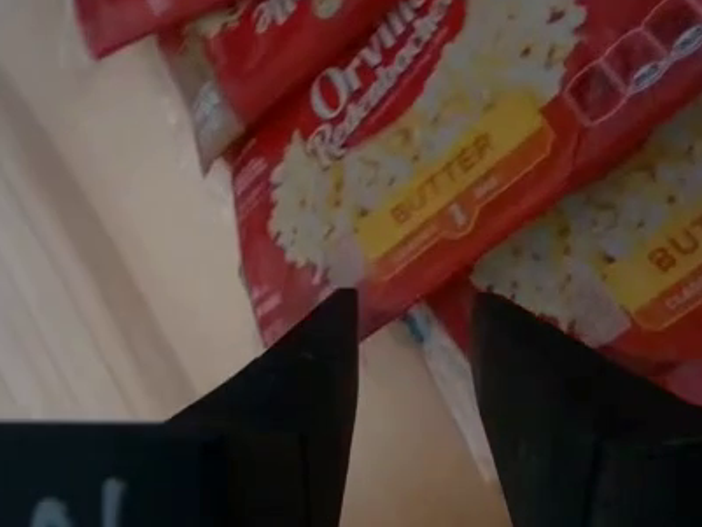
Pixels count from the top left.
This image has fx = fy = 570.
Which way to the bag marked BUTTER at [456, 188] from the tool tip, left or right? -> right
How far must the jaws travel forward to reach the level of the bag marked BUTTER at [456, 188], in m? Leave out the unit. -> 0.05
